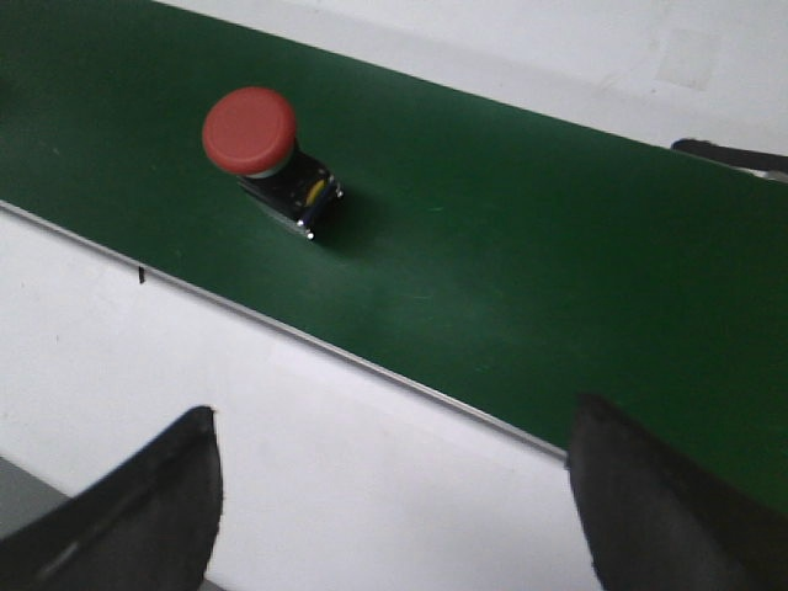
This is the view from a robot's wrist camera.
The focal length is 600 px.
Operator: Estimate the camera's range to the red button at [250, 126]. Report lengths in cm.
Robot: 21.9 centimeters
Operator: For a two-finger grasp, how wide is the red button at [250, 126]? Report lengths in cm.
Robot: 3.3 centimeters
